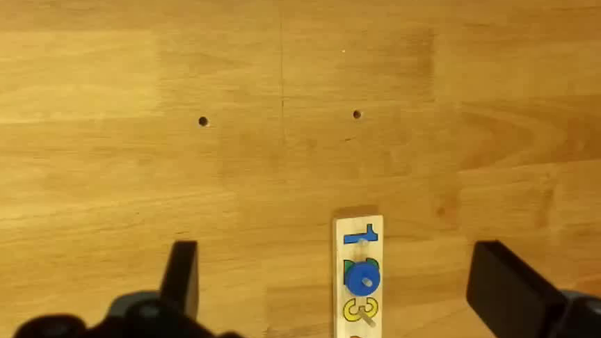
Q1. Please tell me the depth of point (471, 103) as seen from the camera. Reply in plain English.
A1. The estimated depth of point (471, 103) from the camera is 22.5in.

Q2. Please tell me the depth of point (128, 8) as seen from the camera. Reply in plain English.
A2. The estimated depth of point (128, 8) from the camera is 17.8in.

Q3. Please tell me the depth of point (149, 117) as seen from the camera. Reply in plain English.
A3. The estimated depth of point (149, 117) from the camera is 18.4in.

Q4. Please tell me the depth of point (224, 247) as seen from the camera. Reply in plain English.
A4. The estimated depth of point (224, 247) from the camera is 19.9in.

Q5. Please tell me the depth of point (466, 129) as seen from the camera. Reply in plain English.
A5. The estimated depth of point (466, 129) from the camera is 22.5in.

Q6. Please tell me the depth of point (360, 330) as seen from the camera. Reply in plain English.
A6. The estimated depth of point (360, 330) from the camera is 22.1in.

